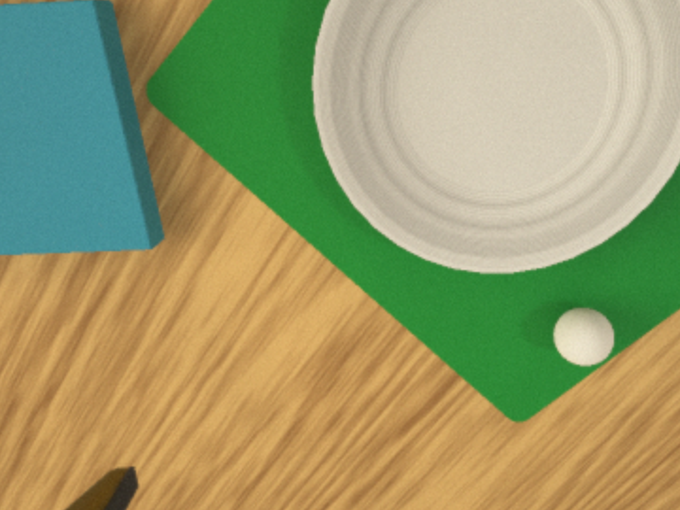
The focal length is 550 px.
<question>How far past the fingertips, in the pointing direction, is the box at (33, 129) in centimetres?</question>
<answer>23.9 cm</answer>
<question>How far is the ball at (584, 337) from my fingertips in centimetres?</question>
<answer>26.4 cm</answer>
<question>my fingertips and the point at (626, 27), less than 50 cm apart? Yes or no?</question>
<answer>Yes</answer>
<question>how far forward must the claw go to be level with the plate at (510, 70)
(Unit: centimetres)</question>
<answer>24.7 cm</answer>
